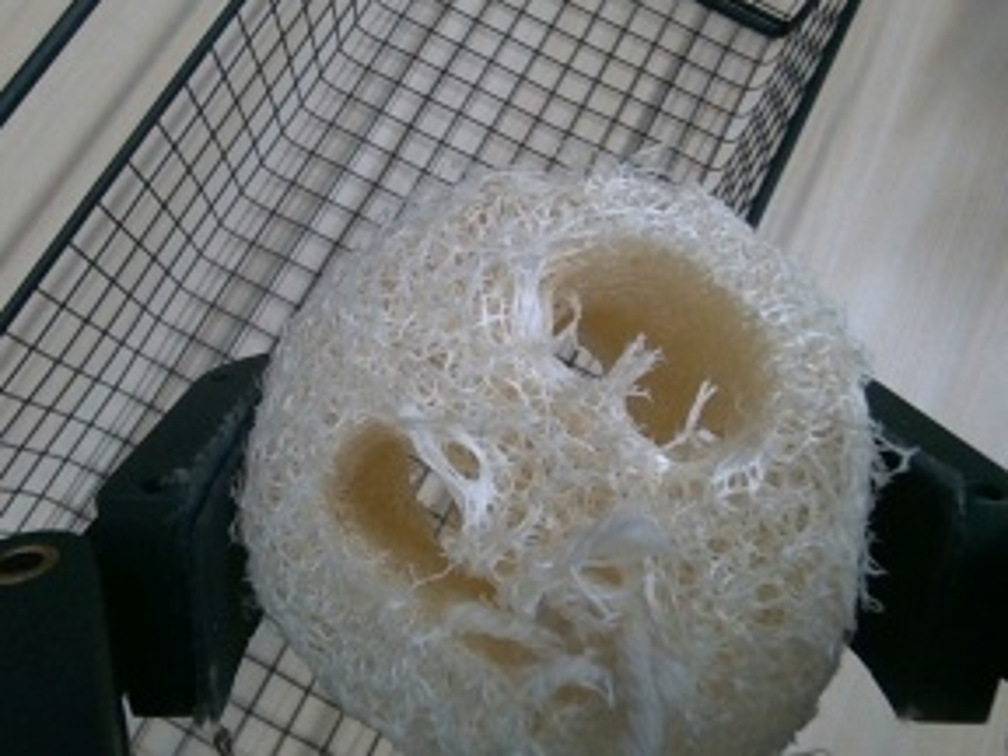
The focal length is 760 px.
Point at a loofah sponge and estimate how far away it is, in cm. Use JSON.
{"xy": [561, 456], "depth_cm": 6.8}
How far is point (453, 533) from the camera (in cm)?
6.9
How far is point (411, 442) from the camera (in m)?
0.07
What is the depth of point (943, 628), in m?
0.07
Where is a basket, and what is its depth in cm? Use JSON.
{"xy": [407, 61], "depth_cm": 28.5}
